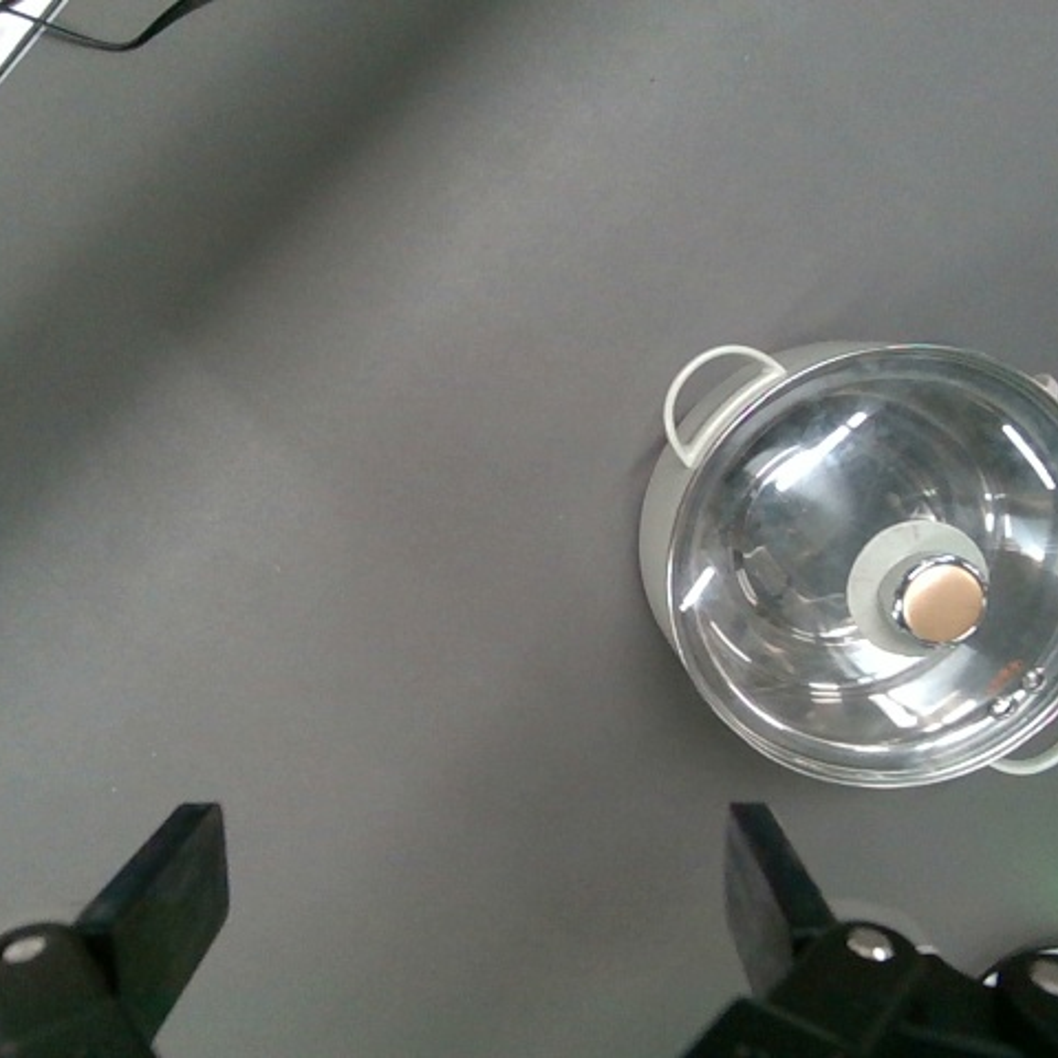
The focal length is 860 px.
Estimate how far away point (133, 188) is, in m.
0.55
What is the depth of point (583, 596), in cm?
59.5
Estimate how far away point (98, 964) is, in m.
0.11
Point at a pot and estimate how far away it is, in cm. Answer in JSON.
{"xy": [884, 541], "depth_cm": 41.1}
